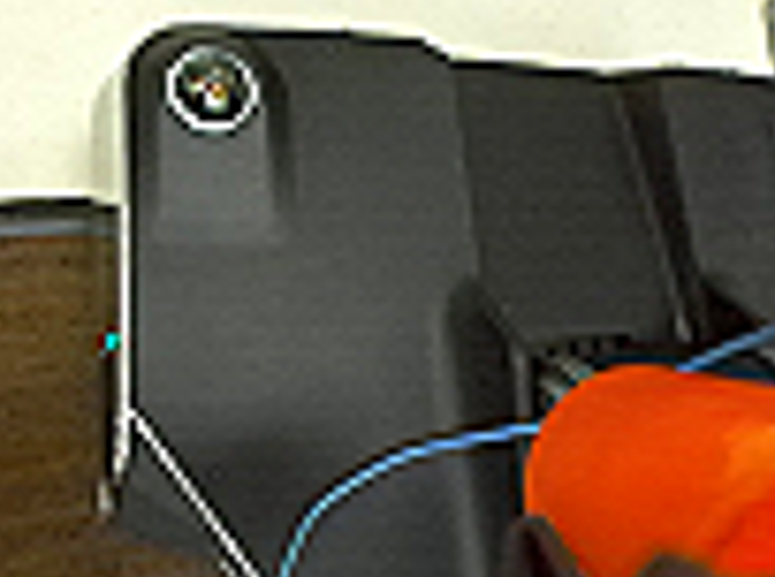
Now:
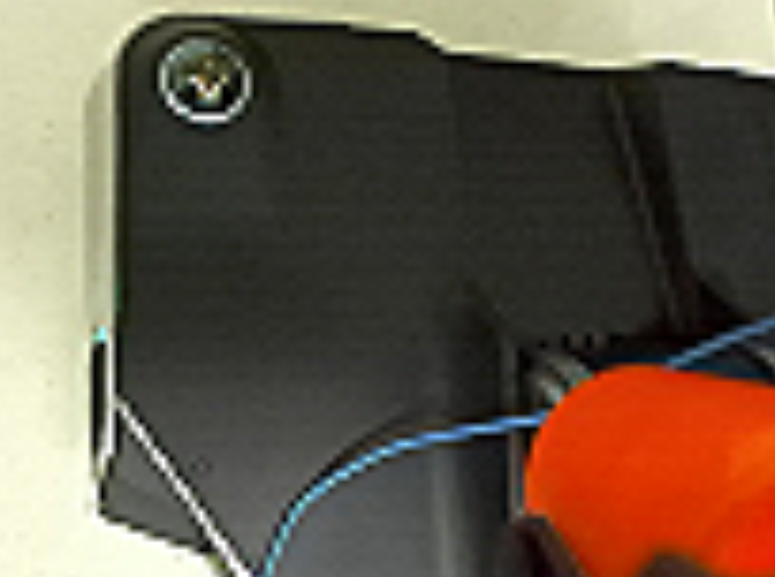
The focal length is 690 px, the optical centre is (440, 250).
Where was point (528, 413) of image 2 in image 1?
[534, 421]
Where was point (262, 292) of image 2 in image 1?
[271, 299]
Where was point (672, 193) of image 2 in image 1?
[678, 197]
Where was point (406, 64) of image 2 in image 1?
[412, 71]
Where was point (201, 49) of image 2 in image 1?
[208, 57]
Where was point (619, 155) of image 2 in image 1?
[624, 159]
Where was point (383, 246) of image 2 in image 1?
[392, 253]
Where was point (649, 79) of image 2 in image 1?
[653, 83]
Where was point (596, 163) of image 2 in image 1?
[602, 167]
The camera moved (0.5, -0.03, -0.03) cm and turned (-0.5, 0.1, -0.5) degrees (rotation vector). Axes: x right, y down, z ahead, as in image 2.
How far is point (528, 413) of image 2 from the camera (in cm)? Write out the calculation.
Match in image 1: (534, 421)
Lens distortion: small
Corrected for the turn = (534, 421) rotated by (0.5, -0.1, 0.5) degrees = (531, 415)
Parallax in x = 531 - 528 = 3 px, too small to triangulate
Depth ~ 40.1 cm
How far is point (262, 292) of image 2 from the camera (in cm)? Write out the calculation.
Match in image 1: (271, 299)
Lens distortion: small
Corrected for the turn = (271, 299) rotated by (0.5, -0.1, 0.5) degrees = (269, 291)
Parallax in x = 269 - 262 = 7 px, too small to triangulate
Depth ~ 42.3 cm
